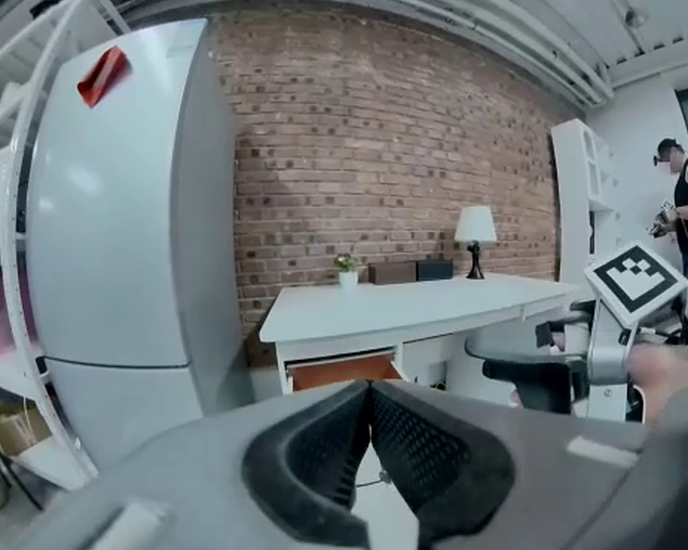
drawer (x, y): (x=338, y=372)
